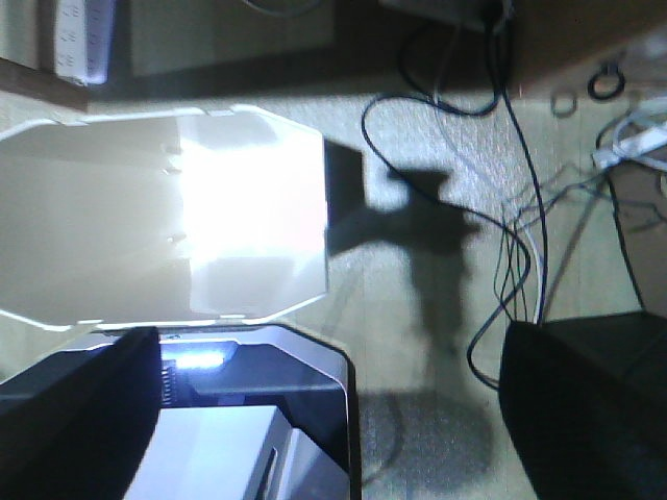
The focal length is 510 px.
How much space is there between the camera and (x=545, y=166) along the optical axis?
85.3 centimetres

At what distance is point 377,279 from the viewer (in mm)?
883

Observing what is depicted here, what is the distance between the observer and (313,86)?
867 millimetres

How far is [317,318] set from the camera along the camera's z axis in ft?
2.925

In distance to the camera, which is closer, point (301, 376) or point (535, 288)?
point (301, 376)

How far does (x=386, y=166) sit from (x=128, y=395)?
0.795 metres

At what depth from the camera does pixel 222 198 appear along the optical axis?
0.855m

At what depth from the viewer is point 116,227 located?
0.679 m

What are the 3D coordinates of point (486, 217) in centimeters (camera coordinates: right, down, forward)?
(25.6, -2.8, 86.1)

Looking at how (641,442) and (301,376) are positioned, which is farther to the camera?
(301,376)

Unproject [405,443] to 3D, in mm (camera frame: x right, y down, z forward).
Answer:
(127, 361, 895)

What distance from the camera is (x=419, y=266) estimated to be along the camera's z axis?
34.46 inches

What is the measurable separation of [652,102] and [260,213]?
0.642m

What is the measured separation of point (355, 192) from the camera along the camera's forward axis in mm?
877

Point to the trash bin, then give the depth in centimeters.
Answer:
[157, 230], 77.5 centimeters

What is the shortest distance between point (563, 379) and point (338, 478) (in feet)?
2.059

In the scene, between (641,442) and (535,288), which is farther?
(535,288)

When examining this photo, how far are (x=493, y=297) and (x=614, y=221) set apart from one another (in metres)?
0.230
